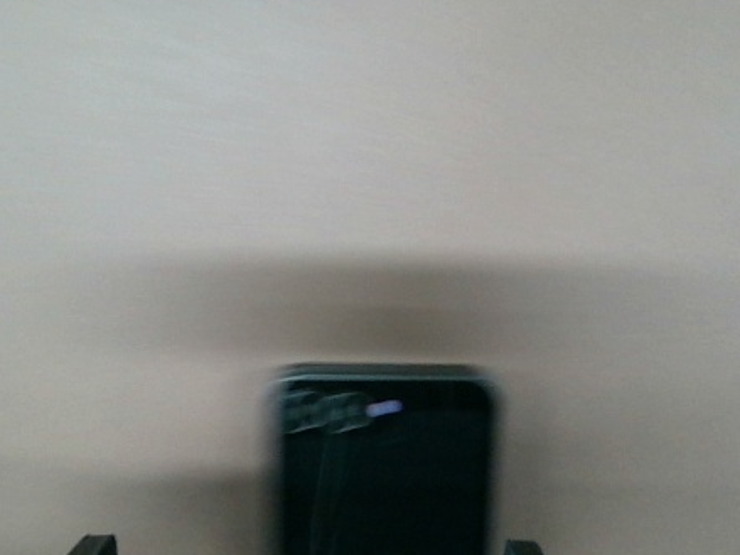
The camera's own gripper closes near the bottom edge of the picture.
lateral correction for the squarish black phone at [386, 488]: Right
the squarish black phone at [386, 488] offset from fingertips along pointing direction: 26 mm
